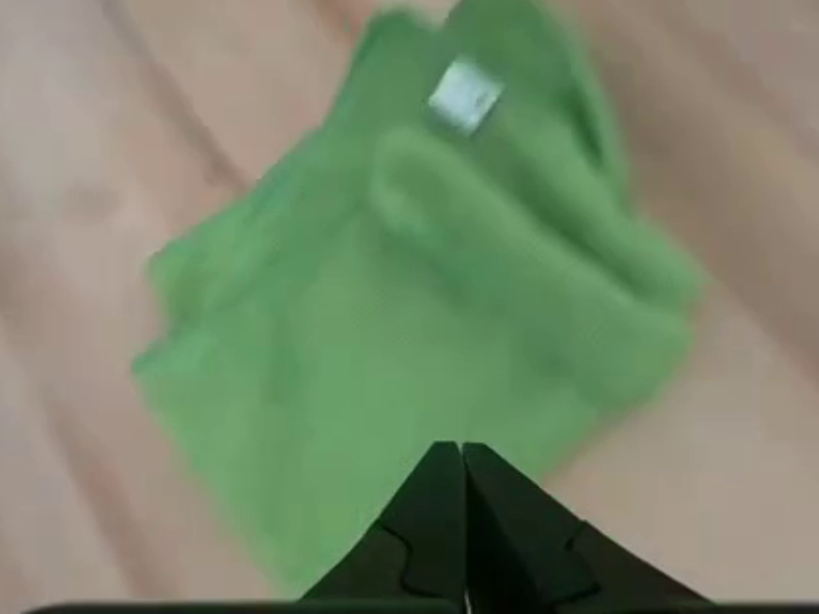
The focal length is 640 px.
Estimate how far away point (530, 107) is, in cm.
23.2
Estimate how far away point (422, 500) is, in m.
0.081
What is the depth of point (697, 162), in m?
0.222
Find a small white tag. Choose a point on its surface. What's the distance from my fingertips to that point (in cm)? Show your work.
Where the fingertips would meet: at (471, 468), depth ≈ 10.9 cm
Small white tag: at (467, 91), depth ≈ 23.9 cm
Forward = object depth - fingertip depth = 23.9 - 10.9 = 13.0 cm
Right of the fingertips ≈ 1.1 cm
Down from the fingertips ≈ -12.0 cm
Distance = √(forward² + right² + down²) = √(13.0² + 1.1² + (-12.0)²) = 17.7 cm
